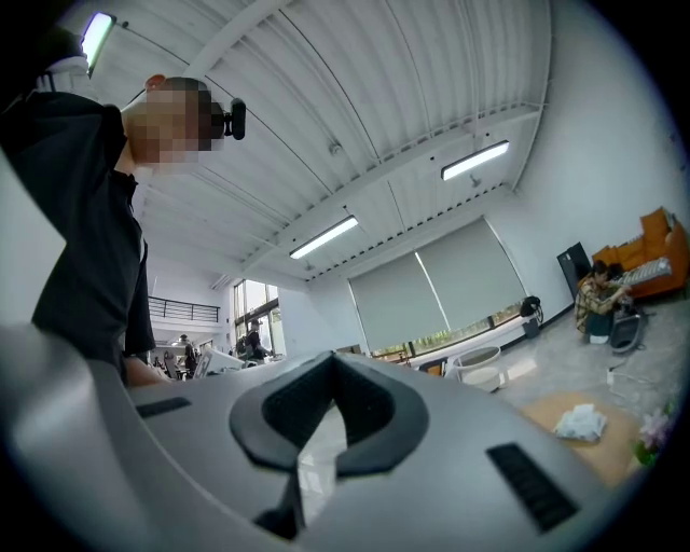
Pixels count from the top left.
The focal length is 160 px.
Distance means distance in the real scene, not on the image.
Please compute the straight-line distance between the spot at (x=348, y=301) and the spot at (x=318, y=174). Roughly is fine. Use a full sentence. The distance separating the spot at (x=348, y=301) and the spot at (x=318, y=174) is roughly 10 feet.
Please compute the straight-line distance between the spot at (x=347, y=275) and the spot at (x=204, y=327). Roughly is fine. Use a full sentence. The distance separating the spot at (x=347, y=275) and the spot at (x=204, y=327) is roughly 25 feet.
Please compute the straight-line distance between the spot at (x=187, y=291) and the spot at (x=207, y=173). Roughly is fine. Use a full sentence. The distance separating the spot at (x=187, y=291) and the spot at (x=207, y=173) is roughly 25 feet.
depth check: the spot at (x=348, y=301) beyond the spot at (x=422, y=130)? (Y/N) Y
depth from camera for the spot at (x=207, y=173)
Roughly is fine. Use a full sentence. The camera sees the spot at (x=207, y=173) at a depth of 4 feet.
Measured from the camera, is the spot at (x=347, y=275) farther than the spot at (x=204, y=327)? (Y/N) N
